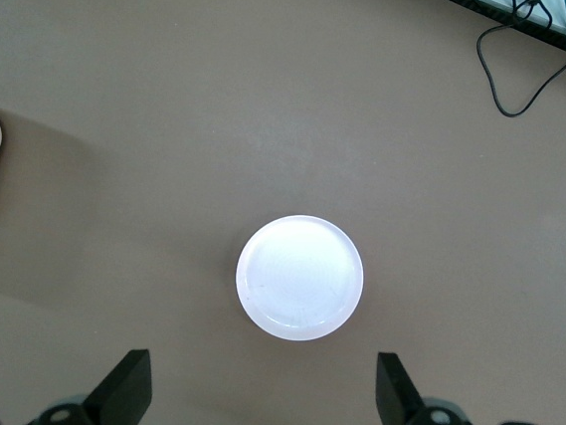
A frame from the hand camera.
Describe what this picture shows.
A round white plate-like object lies on a plain greyish-beige surface, with two dark gripper fingers at the bottom edge and a black cable in the upper right corner.

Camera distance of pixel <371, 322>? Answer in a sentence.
Relative to the camera, pixel <371, 322> sits at a depth of 22.7 in.

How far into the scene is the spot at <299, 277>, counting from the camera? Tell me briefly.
The spot at <299, 277> sits 22.4 in from the camera.

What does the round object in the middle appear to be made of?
It looks like smooth, slightly glossy plastic.

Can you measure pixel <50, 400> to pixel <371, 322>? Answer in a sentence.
A straight line from pixel <50, 400> to pixel <371, 322> would be 19.9 in long.

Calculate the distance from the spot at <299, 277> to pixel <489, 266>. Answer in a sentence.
Measured in 3D, the distance from the spot at <299, 277> to pixel <489, 266> is 11.3 in.

